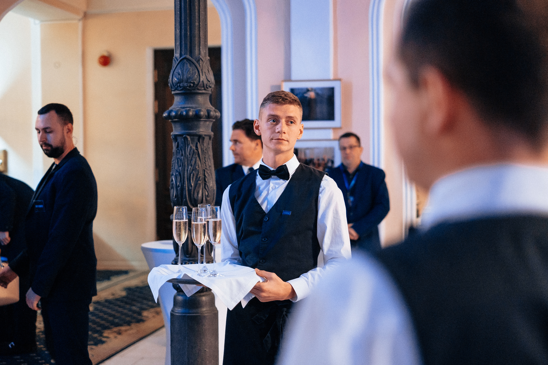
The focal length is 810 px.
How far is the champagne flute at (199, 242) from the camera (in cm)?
267.0
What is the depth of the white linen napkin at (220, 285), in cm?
268.0
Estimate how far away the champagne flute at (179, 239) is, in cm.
275.0
